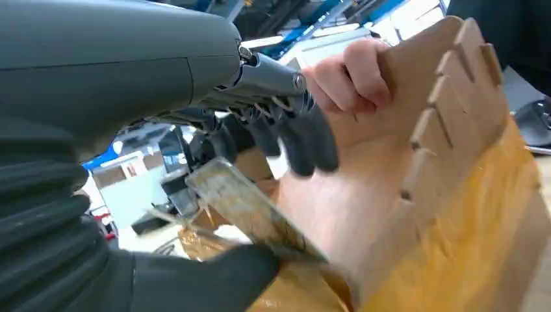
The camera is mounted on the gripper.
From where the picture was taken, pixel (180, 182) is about seven hundred ninety-one millimetres away.
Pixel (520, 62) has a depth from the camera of five hundred twenty-nine millimetres.
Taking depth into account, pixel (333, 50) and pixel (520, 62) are three hundred sixty-seven millimetres apart.
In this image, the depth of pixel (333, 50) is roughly five hundred ten millimetres.
